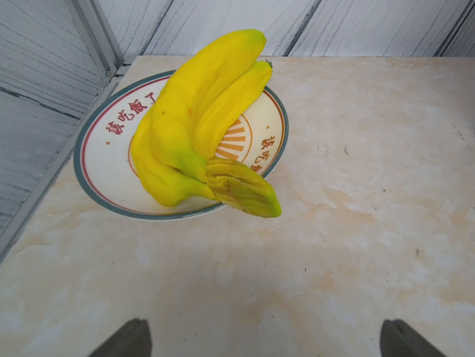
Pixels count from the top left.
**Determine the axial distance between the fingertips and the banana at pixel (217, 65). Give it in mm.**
~171 mm

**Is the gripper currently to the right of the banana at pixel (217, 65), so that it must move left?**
yes

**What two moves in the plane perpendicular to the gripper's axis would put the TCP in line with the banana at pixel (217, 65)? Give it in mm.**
left: 34 mm, then up: 76 mm

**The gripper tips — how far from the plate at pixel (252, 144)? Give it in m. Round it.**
~0.18 m

